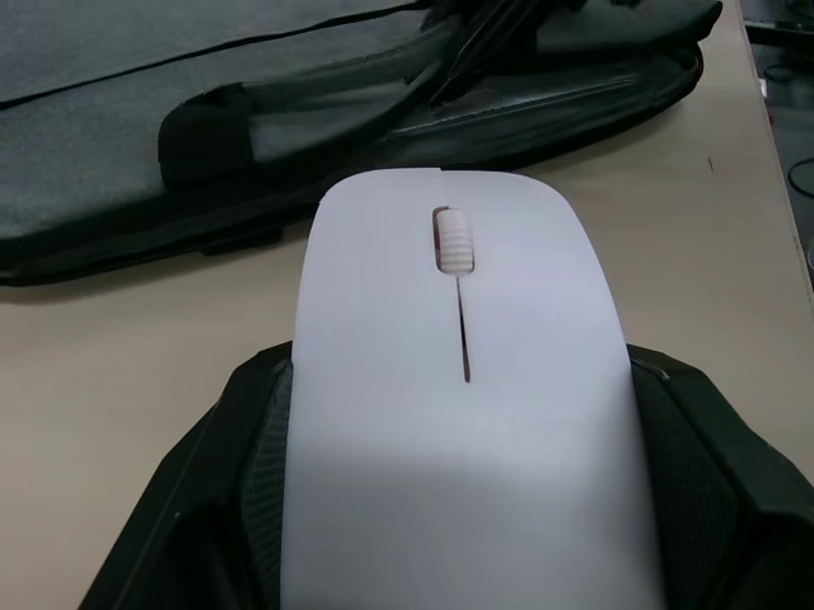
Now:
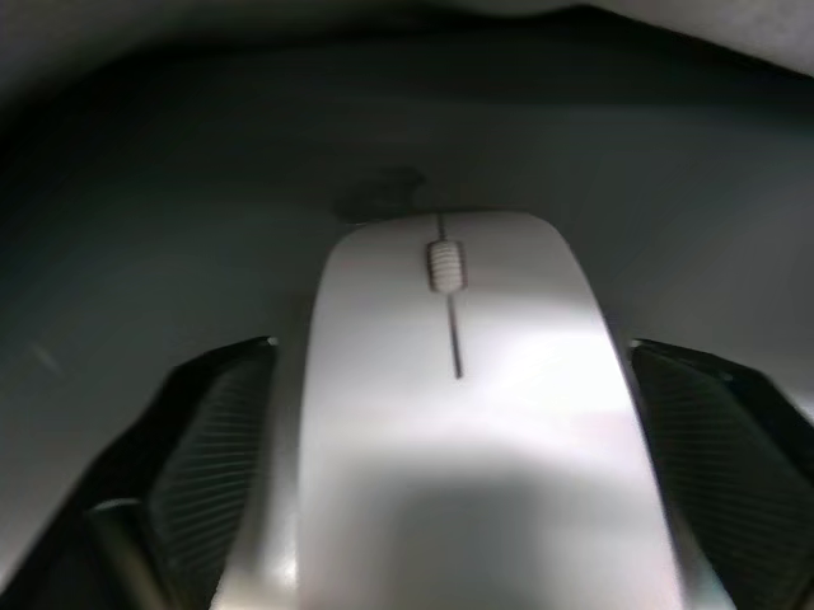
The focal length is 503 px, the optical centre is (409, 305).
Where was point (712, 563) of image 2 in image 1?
on the gripper
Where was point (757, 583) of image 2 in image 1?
on the gripper
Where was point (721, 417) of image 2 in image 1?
on the gripper
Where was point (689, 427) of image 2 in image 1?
on the gripper
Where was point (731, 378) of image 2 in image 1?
on the gripper
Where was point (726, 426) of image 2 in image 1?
on the gripper
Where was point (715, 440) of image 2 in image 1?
on the gripper
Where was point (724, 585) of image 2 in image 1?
on the gripper
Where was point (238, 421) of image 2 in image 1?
on the gripper
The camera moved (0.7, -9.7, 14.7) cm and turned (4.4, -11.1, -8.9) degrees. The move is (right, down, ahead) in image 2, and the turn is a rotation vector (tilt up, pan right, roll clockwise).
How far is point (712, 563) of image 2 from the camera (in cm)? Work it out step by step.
Same point in image 1: it moves with the camera, so can't triangulate
Estimated depth: about 7.2 cm
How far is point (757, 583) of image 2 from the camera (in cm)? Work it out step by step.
Same point in image 1: it moves with the camera, so can't triangulate
Estimated depth: about 6.5 cm
